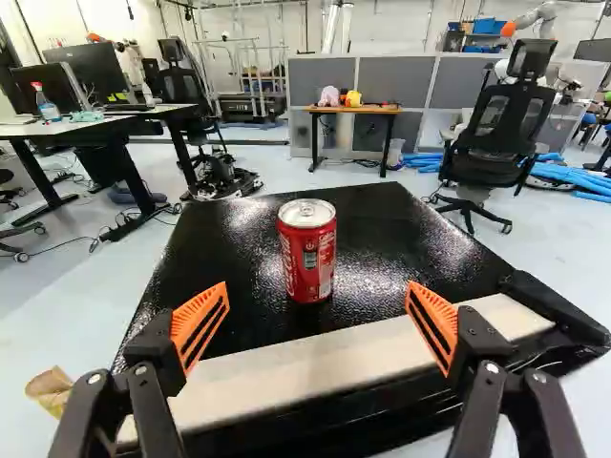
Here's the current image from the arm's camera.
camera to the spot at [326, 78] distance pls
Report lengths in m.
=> 2.68
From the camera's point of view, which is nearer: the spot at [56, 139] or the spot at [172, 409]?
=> spot at [172, 409]
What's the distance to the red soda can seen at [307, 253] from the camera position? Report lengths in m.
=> 0.21
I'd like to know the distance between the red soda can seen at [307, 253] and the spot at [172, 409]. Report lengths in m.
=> 0.16
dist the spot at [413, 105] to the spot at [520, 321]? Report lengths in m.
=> 3.14
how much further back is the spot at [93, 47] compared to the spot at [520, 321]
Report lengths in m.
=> 1.25
